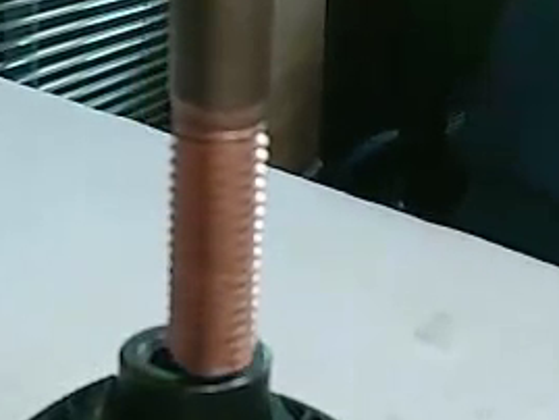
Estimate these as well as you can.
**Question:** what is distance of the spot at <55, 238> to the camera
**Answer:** 42 cm

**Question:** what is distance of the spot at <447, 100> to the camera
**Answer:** 54 cm

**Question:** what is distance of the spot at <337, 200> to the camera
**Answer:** 49 cm

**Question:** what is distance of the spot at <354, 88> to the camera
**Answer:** 119 cm

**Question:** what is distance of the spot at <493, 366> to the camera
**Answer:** 37 cm

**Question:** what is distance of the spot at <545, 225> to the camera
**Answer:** 51 cm

